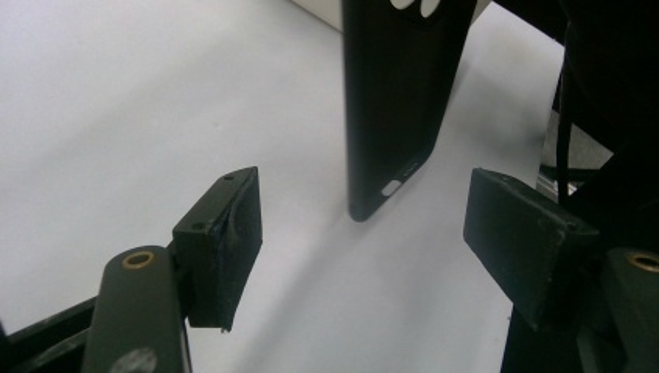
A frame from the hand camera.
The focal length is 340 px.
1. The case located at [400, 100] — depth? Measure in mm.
It's 163 millimetres away.
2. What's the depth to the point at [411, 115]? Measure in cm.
17.9 centimetres.
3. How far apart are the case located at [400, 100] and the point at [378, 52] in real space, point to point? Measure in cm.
Straight line: 3.5 centimetres.
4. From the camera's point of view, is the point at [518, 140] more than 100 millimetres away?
yes
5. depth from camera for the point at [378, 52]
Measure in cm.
Its depth is about 13.3 centimetres.
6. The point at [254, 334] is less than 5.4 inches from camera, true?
no
